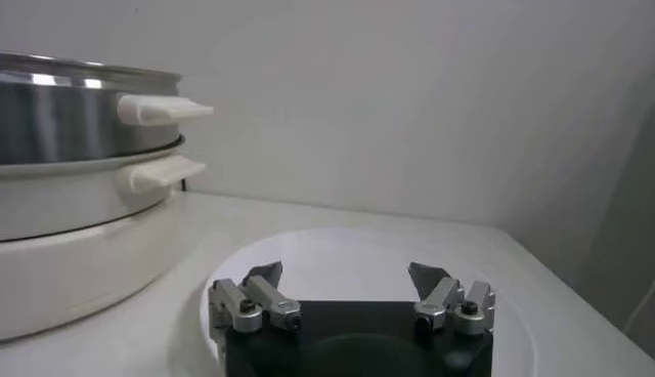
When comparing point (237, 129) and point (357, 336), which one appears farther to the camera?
point (237, 129)

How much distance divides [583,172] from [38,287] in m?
0.783

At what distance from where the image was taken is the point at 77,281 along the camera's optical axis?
27.9cm

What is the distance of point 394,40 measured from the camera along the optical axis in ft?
1.850

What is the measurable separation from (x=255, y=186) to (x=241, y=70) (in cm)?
21.7

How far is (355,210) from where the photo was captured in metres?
0.658

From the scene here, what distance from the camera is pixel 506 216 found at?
643 mm

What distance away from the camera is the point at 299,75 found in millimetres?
595

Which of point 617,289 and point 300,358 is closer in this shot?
point 300,358

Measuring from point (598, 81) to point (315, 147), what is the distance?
1.627 feet

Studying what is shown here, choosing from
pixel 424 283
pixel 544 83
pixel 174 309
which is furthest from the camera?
pixel 544 83

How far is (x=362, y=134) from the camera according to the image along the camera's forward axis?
2.015 ft

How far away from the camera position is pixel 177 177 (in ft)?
1.008

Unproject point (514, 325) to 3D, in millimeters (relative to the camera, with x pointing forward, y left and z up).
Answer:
(317, -175, -129)

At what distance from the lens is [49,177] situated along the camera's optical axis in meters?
0.248

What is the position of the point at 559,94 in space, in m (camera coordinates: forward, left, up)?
(0.571, -0.392, 0.163)

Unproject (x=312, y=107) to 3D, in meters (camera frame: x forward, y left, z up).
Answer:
(0.607, 0.034, 0.150)

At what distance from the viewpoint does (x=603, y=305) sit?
2.251 feet

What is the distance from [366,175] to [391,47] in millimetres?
228

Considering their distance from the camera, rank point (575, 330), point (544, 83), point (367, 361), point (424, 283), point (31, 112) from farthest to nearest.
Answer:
point (544, 83), point (575, 330), point (31, 112), point (424, 283), point (367, 361)

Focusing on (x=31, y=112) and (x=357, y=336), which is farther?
(x=31, y=112)

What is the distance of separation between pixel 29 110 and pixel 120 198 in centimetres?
9.2

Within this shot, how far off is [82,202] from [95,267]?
0.060m
